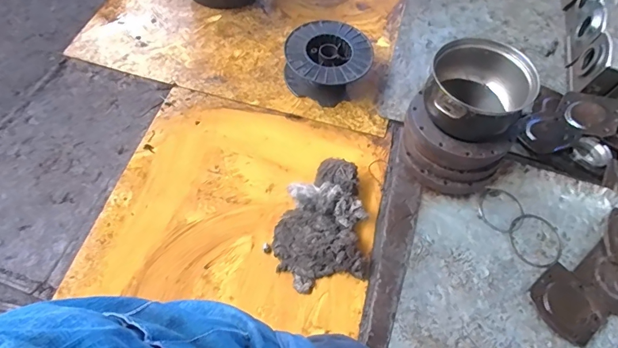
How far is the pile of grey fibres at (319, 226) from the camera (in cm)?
95.0
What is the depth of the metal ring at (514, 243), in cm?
96.0
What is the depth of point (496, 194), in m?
0.986
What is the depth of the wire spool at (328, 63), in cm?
116.7
